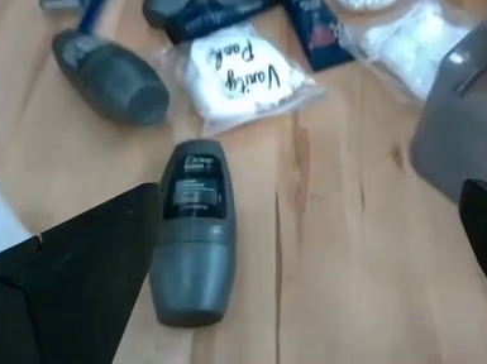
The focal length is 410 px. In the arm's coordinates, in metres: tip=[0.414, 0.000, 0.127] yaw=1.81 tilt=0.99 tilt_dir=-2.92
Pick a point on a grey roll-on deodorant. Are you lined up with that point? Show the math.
Grey roll-on deodorant: pixel (191, 234)
Where the gripper would land if it went straight down: (295, 321)
Error right in the picture ≈ -0.053 m
Error up in the picture ≈ 0.029 m
Picture right, in the arm's axes = (cos(yaw), sin(yaw)) = (cos(1.81), sin(1.81)) = (-0.237, 0.972)
Picture up, in the arm's axes = (-sin(yaw), cos(yaw)) = (-0.972, -0.237)
Move = error right × picture right + error up × picture up = -0.053 × (-0.237, 0.972) + 0.029 × (-0.972, -0.237) = (-0.016, -0.058) m
Goal = tip + move = (0.414, 0.000) + (-0.016, -0.058) = (0.398, -0.058) m
Length of the move = √((-0.016)² + (-0.058)²) = 0.060 m
Lined up (within 0.02 m)? 0.060 ≥ 0.02, so no
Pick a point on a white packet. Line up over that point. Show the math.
White packet: pixel (234, 74)
Where the gripper would land if it went straight down: (295, 321)
Error right in the picture ≈ -0.041 m
Error up in the picture ≈ 0.149 m
Picture right, in the arm's axes = (cos(yaw), sin(yaw)) = (cos(1.81), sin(1.81)) = (-0.237, 0.972)
Picture up, in the arm's axes = (-sin(yaw), cos(yaw)) = (-0.972, -0.237)
Move = error right × picture right + error up × picture up = -0.041 × (-0.237, 0.972) + 0.149 × (-0.972, -0.237) = (-0.135, -0.075) m
Goal = tip + move = (0.414, 0.000) + (-0.135, -0.075) = (0.279, -0.075) m
Length of the move = √((-0.135)² + (-0.075)²) = 0.154 m
Lined up before moving (within 0.02 m)? 0.154 ≥ 0.02, so no
